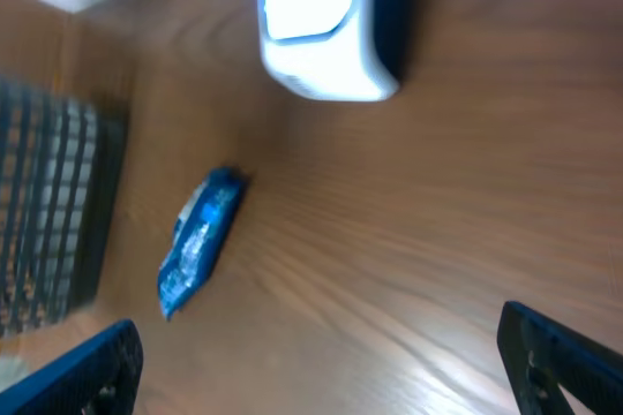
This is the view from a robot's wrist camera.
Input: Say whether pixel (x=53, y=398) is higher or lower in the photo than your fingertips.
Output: In the photo, pixel (x=53, y=398) appears lower than the fingertips.
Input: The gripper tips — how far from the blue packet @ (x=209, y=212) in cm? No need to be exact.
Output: It's 29 cm.
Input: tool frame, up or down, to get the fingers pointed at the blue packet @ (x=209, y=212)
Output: Move the gripper down.
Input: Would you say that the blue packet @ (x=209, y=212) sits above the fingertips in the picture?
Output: Yes.
